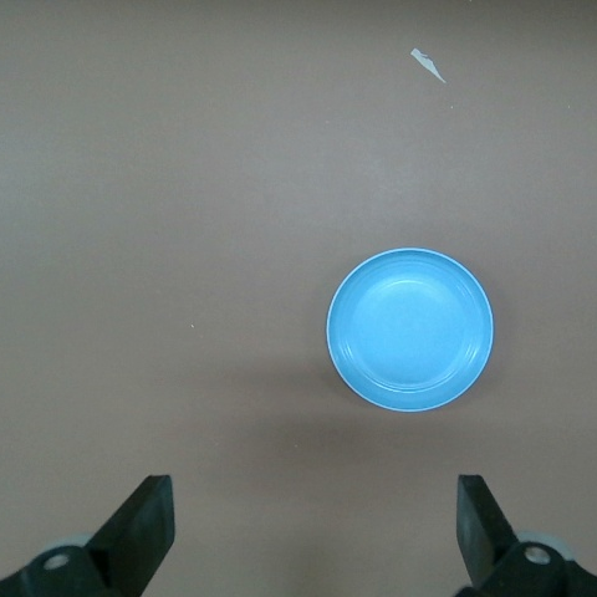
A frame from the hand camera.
camera to the blue plate seen at (411,316) distance pls
59.0 centimetres

Lateral offset direction of the blue plate seen at (411,316) relative to the TCP: left or right?
Right

